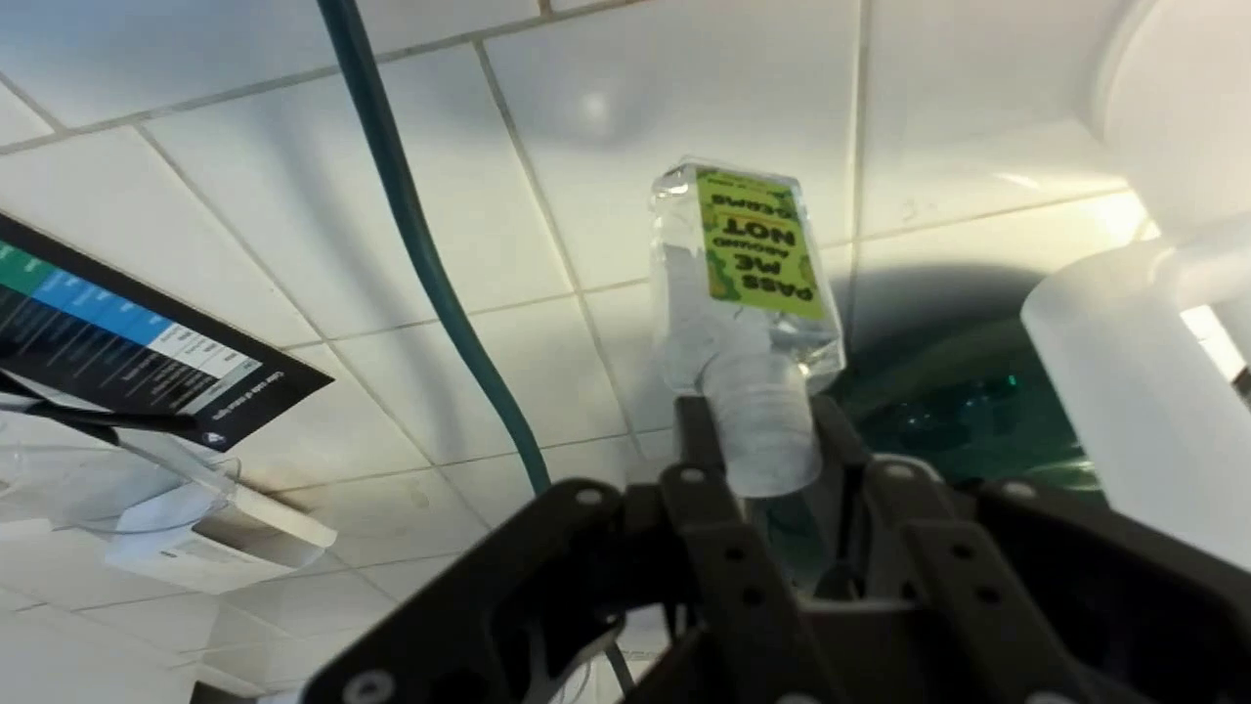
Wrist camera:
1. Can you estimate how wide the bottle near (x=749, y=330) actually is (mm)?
43 mm.
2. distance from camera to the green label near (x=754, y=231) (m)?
0.18 m.
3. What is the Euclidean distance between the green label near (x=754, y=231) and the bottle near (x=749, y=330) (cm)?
3 cm.
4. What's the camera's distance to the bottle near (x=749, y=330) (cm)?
17 cm.
